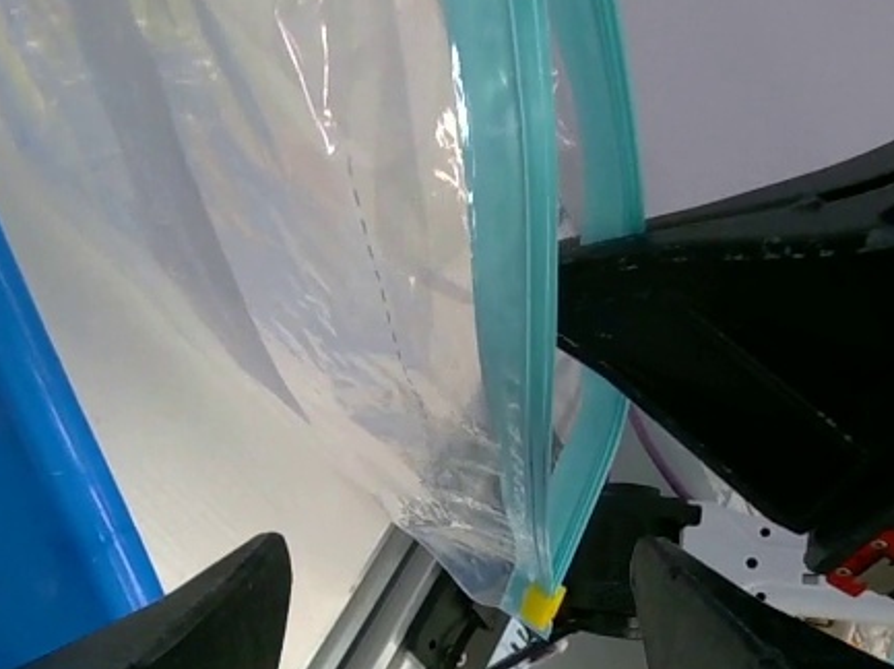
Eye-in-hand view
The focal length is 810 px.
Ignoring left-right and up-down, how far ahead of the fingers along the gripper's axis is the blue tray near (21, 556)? 5.7 centimeters.
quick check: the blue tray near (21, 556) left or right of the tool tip Left for the blue tray near (21, 556).
